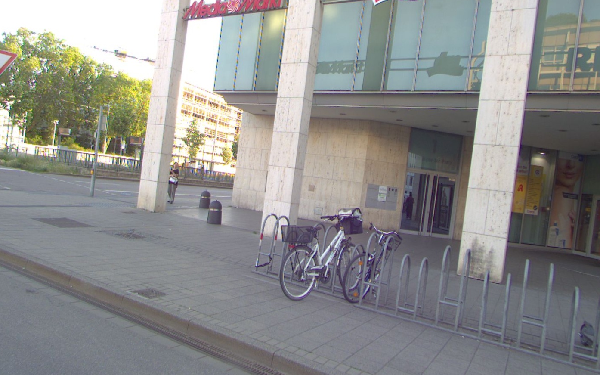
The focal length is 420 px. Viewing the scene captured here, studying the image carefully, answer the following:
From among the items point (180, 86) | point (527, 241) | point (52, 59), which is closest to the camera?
point (180, 86)

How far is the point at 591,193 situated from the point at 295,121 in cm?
1456

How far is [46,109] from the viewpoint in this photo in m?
73.0

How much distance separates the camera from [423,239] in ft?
54.7

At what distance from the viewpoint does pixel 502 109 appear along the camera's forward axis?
9139 mm

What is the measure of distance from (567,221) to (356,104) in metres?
11.4

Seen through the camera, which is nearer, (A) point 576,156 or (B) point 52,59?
(A) point 576,156

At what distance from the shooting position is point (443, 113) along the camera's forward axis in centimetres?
1388

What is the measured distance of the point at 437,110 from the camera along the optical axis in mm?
13538

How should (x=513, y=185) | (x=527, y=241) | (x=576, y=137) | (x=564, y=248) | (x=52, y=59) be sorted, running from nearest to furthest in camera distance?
(x=513, y=185) < (x=576, y=137) < (x=564, y=248) < (x=527, y=241) < (x=52, y=59)

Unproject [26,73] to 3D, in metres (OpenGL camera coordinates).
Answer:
(-45.50, 18.27, -67.91)

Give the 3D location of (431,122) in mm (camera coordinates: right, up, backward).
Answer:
(4722, 2265, -15687)

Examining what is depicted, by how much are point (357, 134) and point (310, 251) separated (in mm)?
11923

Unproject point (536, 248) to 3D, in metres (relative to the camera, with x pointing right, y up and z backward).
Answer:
(10.05, -2.49, -18.75)

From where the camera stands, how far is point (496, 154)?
913 centimetres

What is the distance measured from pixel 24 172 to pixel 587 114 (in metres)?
27.0

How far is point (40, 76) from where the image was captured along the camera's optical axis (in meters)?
69.5

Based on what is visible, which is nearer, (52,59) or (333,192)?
(333,192)

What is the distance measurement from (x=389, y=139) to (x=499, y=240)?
8.63 m

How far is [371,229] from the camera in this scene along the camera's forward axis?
6374 millimetres

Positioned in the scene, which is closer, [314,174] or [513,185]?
[513,185]

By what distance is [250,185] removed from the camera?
19.1 meters

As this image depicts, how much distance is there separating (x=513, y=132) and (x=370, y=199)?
8.34 metres
